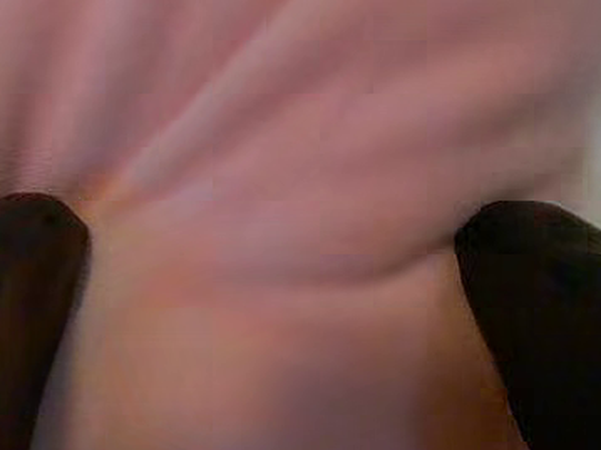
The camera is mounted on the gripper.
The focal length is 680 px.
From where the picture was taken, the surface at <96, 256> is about 0.099 metres away.
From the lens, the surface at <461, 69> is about 0.094 metres away.
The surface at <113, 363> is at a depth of 0.094 metres.
